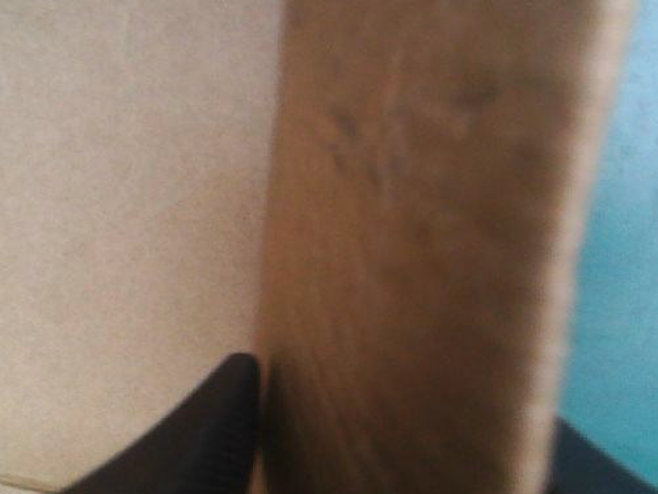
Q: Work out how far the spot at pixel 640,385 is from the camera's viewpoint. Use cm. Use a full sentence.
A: The spot at pixel 640,385 appears at a camera distance of 14.8cm.
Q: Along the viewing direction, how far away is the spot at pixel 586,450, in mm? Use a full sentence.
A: The z-distance from the camera to the spot at pixel 586,450 is 86mm.
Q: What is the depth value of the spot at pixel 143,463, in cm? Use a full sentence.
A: Seen from the camera, the spot at pixel 143,463 lies at a depth of 8.3cm.
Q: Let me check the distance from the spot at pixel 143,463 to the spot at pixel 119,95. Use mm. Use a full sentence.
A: The vector from the spot at pixel 143,463 to the spot at pixel 119,95 has a length of 92mm.
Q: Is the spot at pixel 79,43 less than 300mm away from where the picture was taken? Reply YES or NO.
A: YES
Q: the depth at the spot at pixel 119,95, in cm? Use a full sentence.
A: Relative to the camera, the spot at pixel 119,95 sits at a depth of 14.7cm.
